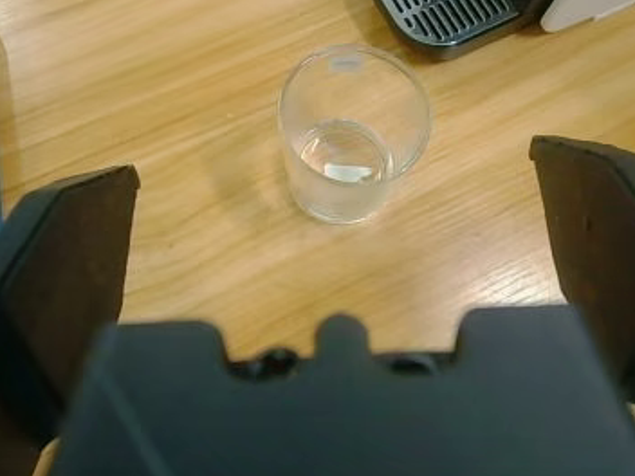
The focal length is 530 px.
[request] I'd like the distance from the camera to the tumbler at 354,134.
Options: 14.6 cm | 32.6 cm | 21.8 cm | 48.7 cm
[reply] 32.6 cm
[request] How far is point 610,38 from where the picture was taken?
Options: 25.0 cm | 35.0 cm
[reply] 35.0 cm
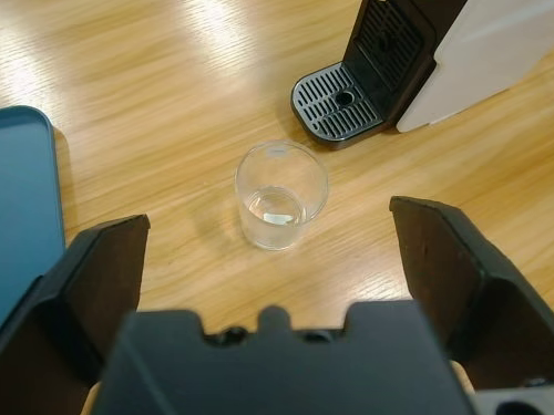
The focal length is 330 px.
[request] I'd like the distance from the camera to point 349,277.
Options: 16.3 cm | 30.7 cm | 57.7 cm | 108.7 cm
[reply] 30.7 cm
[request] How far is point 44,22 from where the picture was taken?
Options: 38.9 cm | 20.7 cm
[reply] 38.9 cm
